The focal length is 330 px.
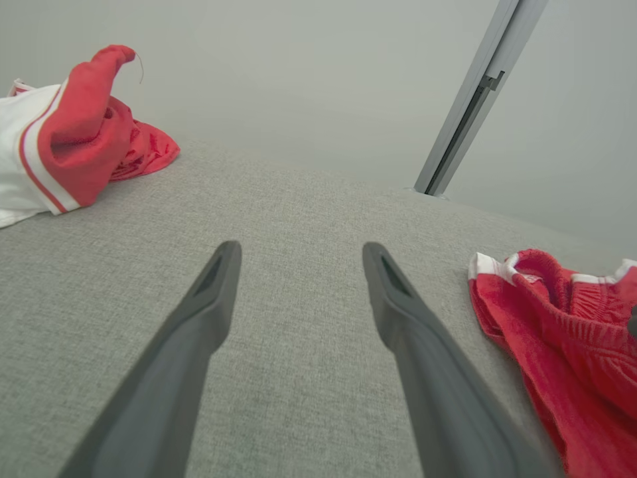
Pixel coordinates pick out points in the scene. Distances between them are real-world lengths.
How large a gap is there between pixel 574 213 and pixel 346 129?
54.3 cm

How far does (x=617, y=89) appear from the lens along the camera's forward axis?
22.06 inches

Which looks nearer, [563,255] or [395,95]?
[563,255]

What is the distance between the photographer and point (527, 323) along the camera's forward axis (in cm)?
21.5

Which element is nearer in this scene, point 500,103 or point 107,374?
point 107,374

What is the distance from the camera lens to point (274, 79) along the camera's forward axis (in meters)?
0.600

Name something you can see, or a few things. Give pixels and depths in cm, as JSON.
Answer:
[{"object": "garment", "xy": [565, 345], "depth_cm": 18.5}]

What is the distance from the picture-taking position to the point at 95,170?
8.78 inches

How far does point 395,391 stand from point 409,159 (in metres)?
0.574

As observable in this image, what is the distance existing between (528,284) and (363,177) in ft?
1.701

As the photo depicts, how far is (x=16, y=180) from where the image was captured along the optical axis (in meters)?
0.195

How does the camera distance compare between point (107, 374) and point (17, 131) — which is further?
point (17, 131)

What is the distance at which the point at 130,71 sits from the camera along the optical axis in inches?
23.94

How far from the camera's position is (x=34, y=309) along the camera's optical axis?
168 mm

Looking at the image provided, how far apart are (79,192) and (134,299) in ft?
0.327

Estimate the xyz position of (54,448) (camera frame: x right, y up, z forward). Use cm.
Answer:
(-10.8, -8.6, 12.7)

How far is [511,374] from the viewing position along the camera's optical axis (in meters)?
0.202

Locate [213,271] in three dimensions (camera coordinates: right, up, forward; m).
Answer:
(-0.029, -0.009, 0.089)
